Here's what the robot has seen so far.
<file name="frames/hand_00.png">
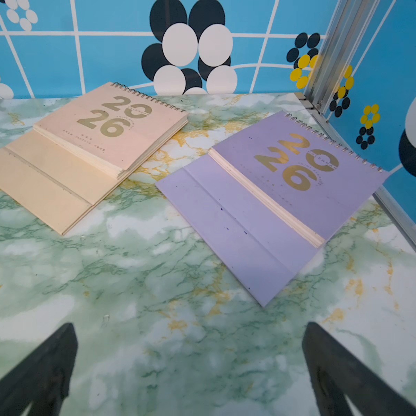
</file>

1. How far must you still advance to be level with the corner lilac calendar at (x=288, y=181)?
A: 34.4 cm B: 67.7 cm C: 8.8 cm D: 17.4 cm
D
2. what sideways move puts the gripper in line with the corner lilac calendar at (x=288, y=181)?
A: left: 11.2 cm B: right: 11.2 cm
B
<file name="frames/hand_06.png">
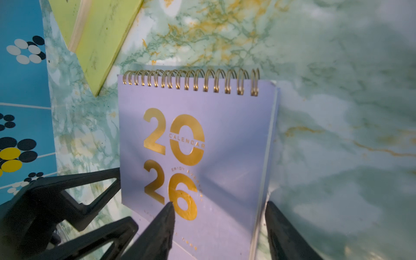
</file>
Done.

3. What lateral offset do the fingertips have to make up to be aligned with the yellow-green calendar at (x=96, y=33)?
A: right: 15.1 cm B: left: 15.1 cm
B
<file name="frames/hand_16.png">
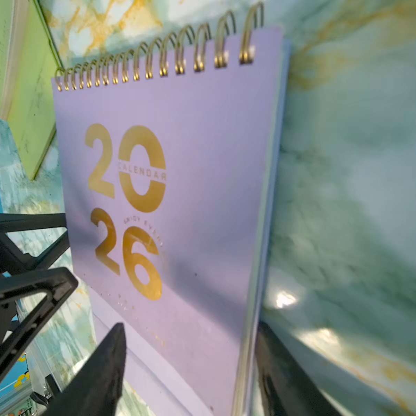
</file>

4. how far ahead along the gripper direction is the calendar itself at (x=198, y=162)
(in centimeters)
1.8 cm
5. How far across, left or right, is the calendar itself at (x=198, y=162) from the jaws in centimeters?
right: 0.5 cm
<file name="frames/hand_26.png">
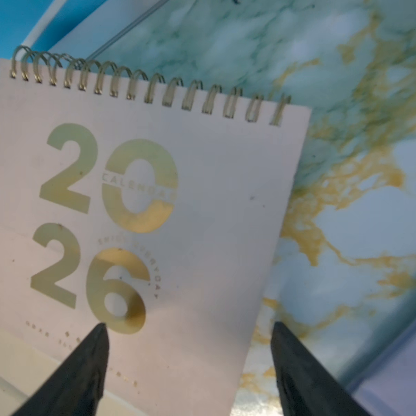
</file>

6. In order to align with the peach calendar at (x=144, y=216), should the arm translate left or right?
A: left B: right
A
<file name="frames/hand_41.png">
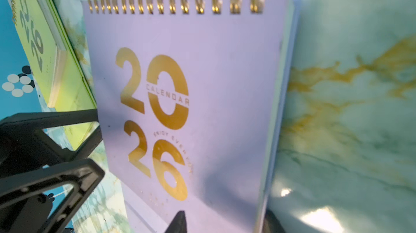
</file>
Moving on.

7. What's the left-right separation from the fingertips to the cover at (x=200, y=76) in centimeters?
left: 0.9 cm
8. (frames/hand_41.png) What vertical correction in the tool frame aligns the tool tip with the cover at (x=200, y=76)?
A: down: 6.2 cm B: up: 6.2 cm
B
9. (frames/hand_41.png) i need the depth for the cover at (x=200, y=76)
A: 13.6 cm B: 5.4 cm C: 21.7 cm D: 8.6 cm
D
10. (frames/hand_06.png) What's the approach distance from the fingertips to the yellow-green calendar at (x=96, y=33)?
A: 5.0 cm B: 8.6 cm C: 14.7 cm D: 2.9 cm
C
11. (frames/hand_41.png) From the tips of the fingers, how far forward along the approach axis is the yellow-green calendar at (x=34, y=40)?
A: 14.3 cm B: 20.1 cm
B
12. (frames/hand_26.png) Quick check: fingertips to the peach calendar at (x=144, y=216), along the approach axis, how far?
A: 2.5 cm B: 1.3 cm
A
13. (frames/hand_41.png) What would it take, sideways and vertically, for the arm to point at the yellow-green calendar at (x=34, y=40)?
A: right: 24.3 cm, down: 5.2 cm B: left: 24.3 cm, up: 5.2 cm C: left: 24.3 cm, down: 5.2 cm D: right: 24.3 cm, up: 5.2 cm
B
